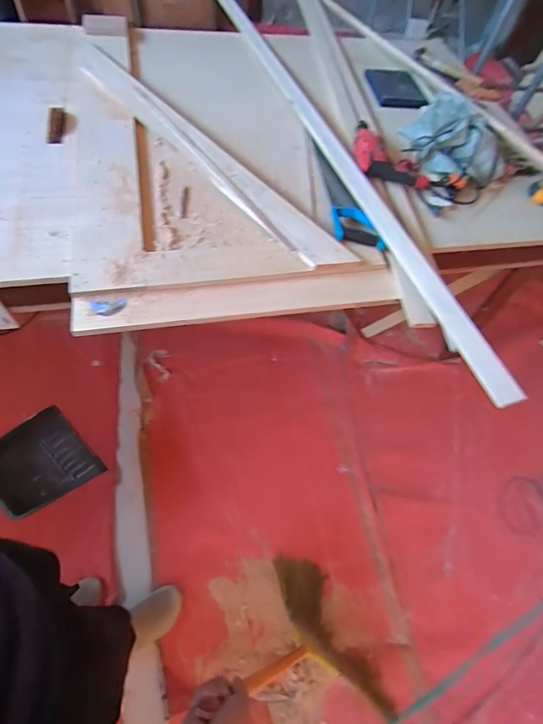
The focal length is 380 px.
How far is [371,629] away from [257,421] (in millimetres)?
808

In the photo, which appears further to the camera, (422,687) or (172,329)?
(172,329)

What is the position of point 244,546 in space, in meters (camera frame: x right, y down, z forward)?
(-0.094, 0.651, 1.327)

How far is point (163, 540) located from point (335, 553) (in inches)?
23.62

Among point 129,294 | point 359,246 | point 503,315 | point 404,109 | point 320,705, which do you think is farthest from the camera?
point 503,315

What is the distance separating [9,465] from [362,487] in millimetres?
1168

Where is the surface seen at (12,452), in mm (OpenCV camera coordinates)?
(-772, 270, 1123)

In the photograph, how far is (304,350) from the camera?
1.686 meters

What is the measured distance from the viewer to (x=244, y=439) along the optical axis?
1.538 metres

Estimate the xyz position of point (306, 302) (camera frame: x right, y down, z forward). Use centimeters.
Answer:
(7.9, -13.3, 84.3)

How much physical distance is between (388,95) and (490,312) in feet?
2.744

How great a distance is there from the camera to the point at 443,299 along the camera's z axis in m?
0.800

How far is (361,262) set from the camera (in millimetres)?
883

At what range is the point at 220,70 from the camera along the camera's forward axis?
4.472 feet

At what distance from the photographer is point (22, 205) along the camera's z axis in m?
0.923

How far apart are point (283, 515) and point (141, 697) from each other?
648 millimetres

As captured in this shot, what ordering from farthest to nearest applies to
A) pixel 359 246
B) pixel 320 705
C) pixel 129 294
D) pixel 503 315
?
pixel 503 315
pixel 320 705
pixel 359 246
pixel 129 294

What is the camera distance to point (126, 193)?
94.6 centimetres

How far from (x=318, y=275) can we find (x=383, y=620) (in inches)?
44.07

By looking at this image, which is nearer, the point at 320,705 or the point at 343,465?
the point at 320,705

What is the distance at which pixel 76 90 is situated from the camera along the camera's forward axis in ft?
3.758

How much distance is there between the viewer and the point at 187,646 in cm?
114.0

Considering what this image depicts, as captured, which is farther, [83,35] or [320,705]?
[83,35]
